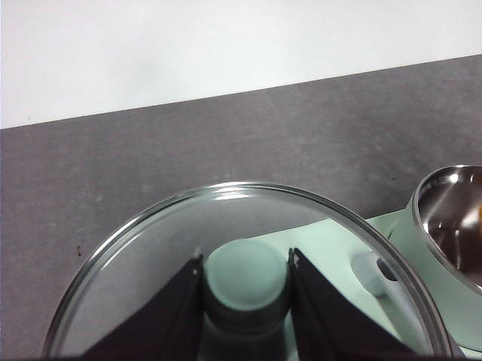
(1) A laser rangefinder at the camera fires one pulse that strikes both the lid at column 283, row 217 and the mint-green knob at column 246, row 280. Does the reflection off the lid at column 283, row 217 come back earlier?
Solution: no
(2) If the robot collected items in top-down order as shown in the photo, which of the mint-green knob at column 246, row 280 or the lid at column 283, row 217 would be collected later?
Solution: the mint-green knob
